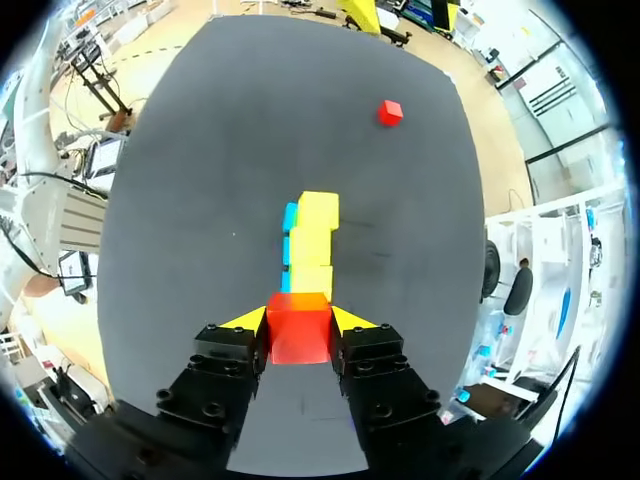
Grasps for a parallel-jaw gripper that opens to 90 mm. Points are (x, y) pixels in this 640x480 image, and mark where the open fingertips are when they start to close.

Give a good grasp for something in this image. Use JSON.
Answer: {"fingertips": [[373, 112], [402, 120]]}

